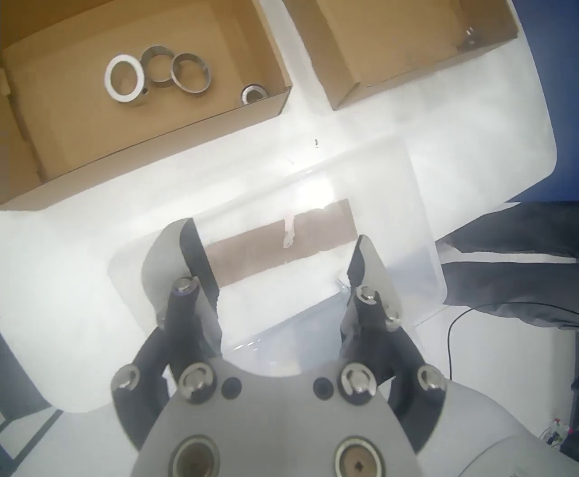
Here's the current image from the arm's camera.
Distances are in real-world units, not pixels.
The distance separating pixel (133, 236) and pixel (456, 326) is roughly 161.5 centimeters.
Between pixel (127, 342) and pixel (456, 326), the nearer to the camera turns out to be pixel (127, 342).
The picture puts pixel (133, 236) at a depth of 26.3 centimeters.
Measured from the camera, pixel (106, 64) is 23.6 centimeters away.
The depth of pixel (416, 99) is 32.2 centimeters.
